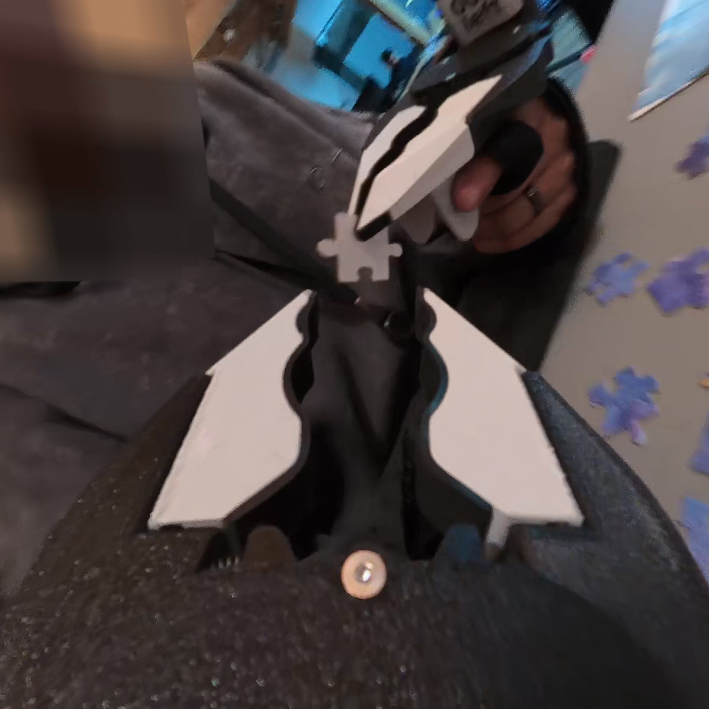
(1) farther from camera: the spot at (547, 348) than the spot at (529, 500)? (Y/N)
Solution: Y.
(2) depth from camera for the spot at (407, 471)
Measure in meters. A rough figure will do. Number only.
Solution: 0.29
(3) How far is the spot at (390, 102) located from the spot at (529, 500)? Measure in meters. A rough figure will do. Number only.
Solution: 4.05
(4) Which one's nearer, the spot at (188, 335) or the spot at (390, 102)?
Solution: spot at (188, 335)
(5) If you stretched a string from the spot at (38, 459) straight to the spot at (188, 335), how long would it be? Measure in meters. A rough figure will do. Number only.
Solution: 0.13
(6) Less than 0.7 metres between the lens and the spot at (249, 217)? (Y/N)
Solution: Y.
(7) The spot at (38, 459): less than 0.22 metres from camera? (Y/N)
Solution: N.
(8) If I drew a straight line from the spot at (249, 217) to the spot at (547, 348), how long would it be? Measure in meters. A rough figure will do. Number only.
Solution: 0.26
